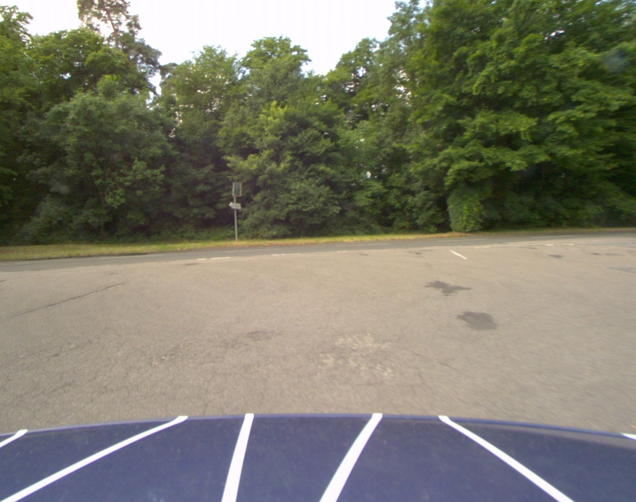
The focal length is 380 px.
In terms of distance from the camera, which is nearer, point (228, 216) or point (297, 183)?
point (297, 183)

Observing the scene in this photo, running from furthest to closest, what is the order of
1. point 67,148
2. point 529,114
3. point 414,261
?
point 529,114 → point 67,148 → point 414,261

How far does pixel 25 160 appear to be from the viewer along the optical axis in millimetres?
24747

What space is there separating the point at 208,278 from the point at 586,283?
890 centimetres

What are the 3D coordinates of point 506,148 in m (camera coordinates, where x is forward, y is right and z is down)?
(26.43, 11.63, -6.64)

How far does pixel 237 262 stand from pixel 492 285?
875 centimetres

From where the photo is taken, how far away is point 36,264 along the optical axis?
15321mm

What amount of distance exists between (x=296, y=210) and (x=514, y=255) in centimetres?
1539

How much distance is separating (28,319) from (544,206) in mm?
33850

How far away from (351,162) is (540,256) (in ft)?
59.3

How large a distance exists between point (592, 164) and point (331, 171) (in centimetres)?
1717

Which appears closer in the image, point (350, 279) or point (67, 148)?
point (350, 279)

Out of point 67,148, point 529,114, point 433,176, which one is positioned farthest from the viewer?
point 433,176

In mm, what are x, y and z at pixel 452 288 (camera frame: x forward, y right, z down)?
(8823, 2746, 766)

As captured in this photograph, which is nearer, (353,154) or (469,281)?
(469,281)

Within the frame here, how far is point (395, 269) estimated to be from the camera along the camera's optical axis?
11738 millimetres

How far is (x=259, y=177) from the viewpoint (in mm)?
33259

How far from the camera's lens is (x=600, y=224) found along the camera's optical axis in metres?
34.7

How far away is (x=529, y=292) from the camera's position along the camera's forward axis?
842cm

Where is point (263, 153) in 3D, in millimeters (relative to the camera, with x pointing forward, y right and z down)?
(31894, -4931, -8465)

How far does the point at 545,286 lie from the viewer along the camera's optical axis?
900cm

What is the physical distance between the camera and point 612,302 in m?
7.55

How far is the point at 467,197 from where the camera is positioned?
27.5 m
